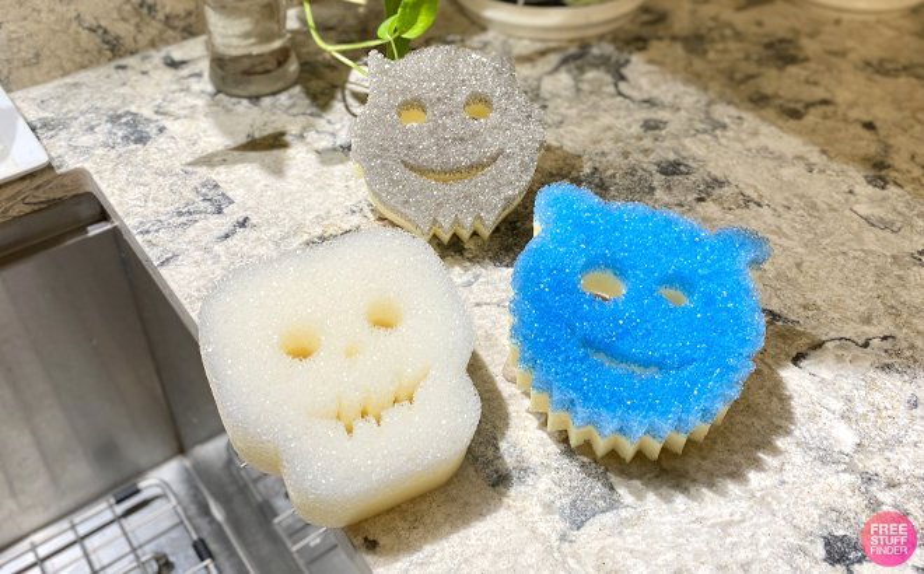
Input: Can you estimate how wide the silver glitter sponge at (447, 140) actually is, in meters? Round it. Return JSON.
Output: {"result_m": 0.09}
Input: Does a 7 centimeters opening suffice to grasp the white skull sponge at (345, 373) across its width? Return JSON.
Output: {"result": false}
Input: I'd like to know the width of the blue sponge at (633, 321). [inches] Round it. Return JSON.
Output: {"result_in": 4}
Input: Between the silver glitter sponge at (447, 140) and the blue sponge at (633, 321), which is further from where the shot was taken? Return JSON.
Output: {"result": "silver glitter sponge"}
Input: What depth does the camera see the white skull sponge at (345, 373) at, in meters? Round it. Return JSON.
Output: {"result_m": 0.42}
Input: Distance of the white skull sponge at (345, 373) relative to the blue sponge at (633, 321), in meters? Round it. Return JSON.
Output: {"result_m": 0.12}
